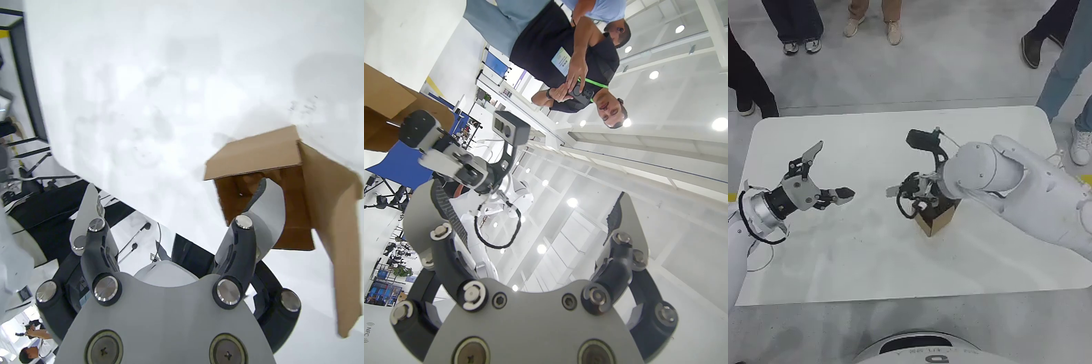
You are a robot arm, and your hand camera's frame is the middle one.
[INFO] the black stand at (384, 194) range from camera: 272.7 cm
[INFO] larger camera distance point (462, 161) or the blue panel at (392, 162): The blue panel at (392, 162)
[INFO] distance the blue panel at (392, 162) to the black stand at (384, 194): 268.2 cm
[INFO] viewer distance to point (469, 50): 345.1 cm
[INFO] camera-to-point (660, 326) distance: 5.9 cm
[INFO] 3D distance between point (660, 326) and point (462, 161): 25.2 cm
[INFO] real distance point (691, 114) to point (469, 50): 493.5 cm
